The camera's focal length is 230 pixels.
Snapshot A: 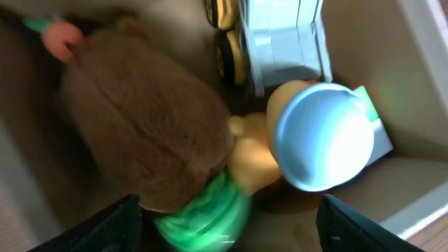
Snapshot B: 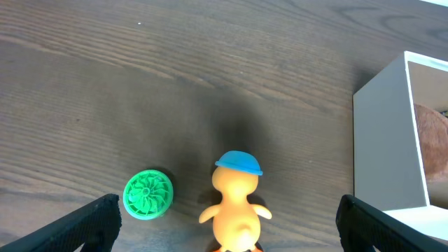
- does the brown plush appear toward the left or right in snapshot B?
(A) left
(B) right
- B
